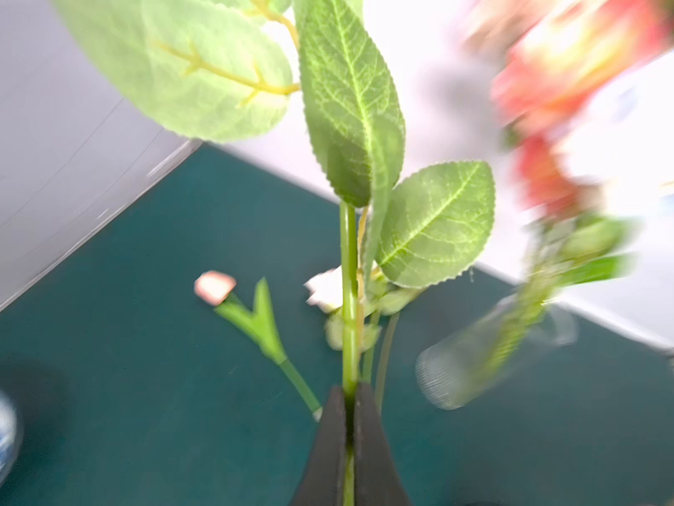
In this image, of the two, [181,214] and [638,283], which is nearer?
[181,214]

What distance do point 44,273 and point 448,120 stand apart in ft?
2.045

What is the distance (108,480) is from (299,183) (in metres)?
0.511

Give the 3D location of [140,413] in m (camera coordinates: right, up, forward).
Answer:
(-0.218, -0.166, 0.324)

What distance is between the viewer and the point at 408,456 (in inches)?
14.43

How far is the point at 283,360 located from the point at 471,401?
0.290 metres

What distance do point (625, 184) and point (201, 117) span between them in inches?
7.38

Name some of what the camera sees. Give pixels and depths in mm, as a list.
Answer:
- small pink bud (215, 286): 425 mm

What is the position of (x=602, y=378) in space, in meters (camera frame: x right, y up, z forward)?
(0.503, -0.222, 0.525)

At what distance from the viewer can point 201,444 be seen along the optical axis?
0.322m

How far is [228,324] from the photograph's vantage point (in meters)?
0.406

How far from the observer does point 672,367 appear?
1.948ft

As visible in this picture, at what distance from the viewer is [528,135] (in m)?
0.196

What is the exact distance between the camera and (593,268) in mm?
213

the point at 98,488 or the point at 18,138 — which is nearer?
the point at 98,488

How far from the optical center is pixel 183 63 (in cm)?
6.9

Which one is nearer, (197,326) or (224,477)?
(224,477)

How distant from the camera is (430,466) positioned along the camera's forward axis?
1.201 feet
